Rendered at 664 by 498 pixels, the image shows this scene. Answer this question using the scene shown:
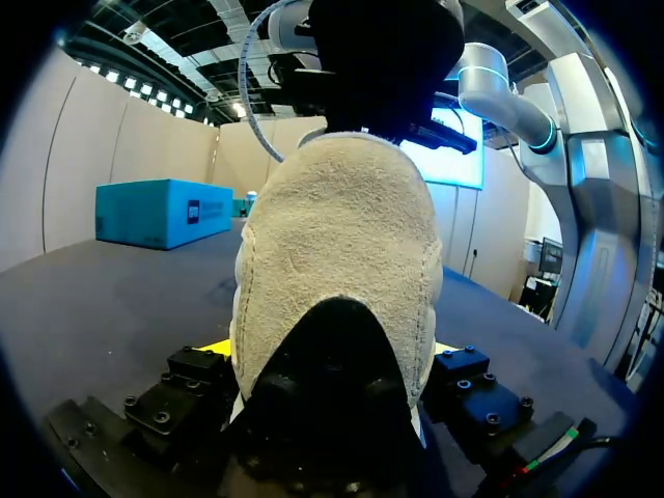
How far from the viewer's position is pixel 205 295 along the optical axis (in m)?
0.21

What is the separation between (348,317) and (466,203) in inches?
98.42

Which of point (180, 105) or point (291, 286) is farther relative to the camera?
point (180, 105)

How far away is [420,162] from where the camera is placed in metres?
1.51

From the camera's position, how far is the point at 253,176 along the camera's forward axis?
2.36 m

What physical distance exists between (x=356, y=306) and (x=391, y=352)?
0.02 m

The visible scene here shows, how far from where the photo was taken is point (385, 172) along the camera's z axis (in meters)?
0.08

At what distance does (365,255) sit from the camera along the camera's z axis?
3.03 inches

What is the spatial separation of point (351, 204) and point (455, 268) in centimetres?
249.8

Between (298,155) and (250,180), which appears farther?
(250,180)

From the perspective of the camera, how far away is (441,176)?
142.1 cm

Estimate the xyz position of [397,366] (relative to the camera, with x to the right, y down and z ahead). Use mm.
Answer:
(22, 38, 64)

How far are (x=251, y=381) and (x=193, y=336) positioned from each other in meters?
0.11

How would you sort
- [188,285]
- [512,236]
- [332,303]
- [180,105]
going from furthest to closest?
[180,105] → [512,236] → [188,285] → [332,303]

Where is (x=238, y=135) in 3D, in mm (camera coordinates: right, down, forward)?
(-1169, -1501, 2313)

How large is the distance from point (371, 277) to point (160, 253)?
415 millimetres

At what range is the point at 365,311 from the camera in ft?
0.23

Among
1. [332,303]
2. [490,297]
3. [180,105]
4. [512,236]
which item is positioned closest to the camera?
[332,303]

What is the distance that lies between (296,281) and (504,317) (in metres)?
0.31

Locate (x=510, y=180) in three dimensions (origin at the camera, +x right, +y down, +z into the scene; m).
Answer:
(2.127, -0.871, 1.821)

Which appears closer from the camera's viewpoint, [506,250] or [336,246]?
[336,246]

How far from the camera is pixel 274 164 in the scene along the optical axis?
229.8cm

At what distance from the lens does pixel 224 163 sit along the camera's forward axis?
2406mm
